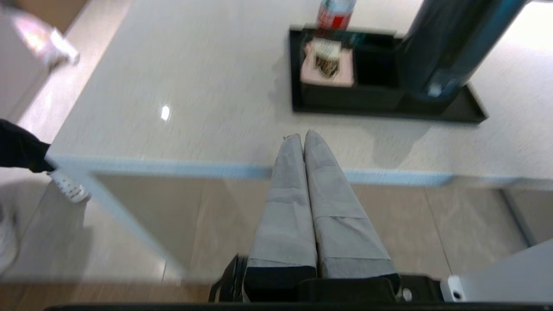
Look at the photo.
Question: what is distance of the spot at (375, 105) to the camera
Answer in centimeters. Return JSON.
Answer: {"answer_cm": 47.9}

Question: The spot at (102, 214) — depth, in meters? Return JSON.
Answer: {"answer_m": 1.263}

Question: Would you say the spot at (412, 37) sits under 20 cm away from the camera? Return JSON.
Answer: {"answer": false}

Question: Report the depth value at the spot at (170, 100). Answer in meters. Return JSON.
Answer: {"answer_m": 0.488}

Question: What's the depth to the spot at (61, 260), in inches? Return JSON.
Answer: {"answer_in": 45.6}

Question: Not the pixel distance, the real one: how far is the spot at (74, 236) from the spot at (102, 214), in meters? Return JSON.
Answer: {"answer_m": 0.135}

